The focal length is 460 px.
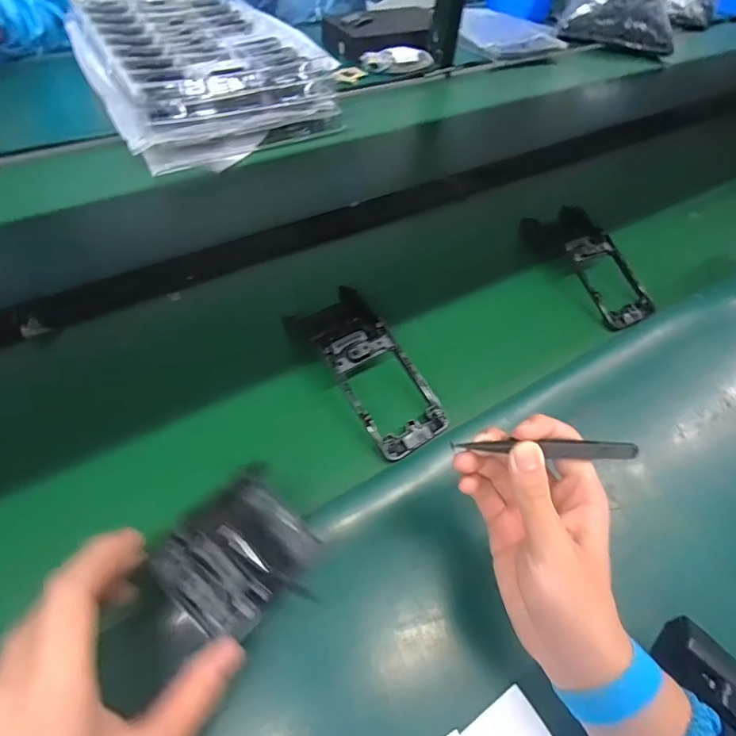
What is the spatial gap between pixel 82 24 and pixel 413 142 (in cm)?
63.9

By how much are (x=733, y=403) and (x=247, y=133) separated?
0.706 meters

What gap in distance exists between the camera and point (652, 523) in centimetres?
37.5

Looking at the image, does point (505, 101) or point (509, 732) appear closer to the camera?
point (509, 732)

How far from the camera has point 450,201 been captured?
672 mm

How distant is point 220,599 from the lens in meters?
0.273

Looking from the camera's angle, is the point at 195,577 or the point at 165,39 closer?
the point at 195,577

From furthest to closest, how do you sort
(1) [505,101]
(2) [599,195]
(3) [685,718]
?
(2) [599,195] → (1) [505,101] → (3) [685,718]

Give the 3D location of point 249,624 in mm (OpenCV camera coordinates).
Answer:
(-67, 146, 260)

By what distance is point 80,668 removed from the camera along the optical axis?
0.202m

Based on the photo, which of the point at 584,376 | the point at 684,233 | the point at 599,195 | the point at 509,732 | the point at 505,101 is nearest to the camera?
the point at 509,732

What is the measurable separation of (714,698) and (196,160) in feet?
2.497

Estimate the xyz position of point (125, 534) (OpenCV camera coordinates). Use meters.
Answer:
(-0.132, 0.091, 0.249)

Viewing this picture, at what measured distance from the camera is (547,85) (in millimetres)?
1069

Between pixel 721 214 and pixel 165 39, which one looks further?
pixel 165 39

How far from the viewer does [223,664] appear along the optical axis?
0.253 metres

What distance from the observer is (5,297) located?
0.832 meters

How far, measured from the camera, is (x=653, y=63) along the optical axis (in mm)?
1085

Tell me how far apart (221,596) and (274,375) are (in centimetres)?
35.5

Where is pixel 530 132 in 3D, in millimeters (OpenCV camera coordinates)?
(390, -565, 1097)

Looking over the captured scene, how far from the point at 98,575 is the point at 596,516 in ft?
0.889

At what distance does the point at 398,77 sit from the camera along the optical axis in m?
0.875

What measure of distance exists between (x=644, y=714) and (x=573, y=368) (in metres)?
0.293
